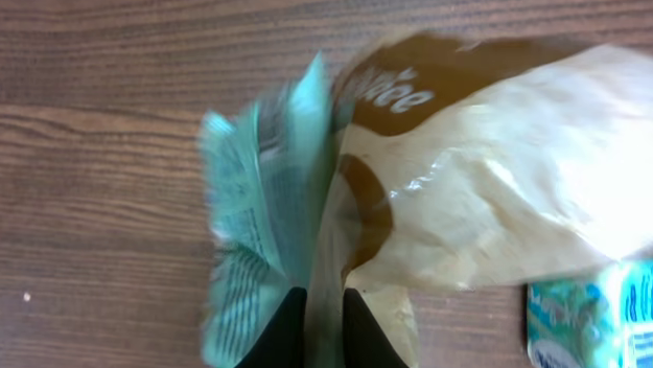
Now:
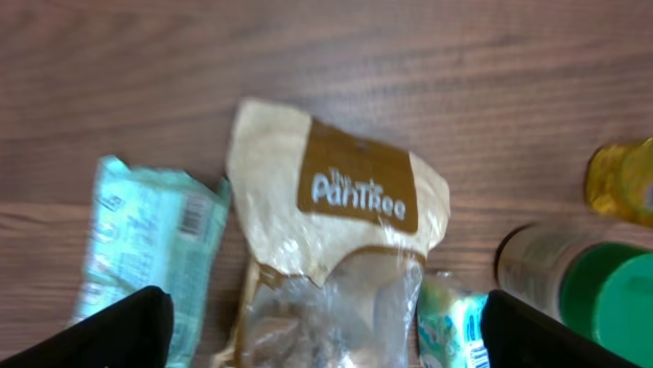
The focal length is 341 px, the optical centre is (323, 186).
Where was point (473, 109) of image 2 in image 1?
[629, 17]
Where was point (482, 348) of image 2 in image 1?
[646, 334]
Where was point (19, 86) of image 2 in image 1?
out of view
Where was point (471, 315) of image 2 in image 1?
[633, 284]
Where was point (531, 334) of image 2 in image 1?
on the gripper
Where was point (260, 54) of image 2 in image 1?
out of view
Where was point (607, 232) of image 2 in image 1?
out of view
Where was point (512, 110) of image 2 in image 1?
out of view
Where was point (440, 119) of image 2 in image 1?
[578, 31]
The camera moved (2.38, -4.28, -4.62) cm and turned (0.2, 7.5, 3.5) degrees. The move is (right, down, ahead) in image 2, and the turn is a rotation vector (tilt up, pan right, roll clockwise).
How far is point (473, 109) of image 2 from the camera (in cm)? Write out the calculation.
Match in image 1: (629, 17)
Lens distortion: small
With the camera's turn undone = (629, 17) rotated by (-0.2, -7.5, -3.5) degrees = (547, 19)
Shift in y = 19 - 109 = -90 px
Pixels from centre = 19 - 186 = -167 px
Depth = (focal length × move down - pixels from centre × move ahead) / shift = (341 × (-4.28) - (-167) × (-4.62)) / (-90) = (-1459.48 - 771.54) / (-90) = -2231.02 / (-90) = 24.8 cm
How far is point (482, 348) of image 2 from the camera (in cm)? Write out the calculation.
Match in image 1: (646, 334)
Lens distortion: small
With the camera's turn undone = (646, 334) rotated by (-0.2, -7.5, -3.5) degrees = (578, 303)
Shift in x = 578 - 482 = 96 px
Pixels from centre = 578 - 323 = 255 px
Depth = (focal length × move right - pixels from centre × move ahead) / shift = (341 × 2.38 - 255 × (-4.62)) / 96 = (811.58 - (-1178.1)) / 96 = 1989.68 / 96 = 20.7 cm
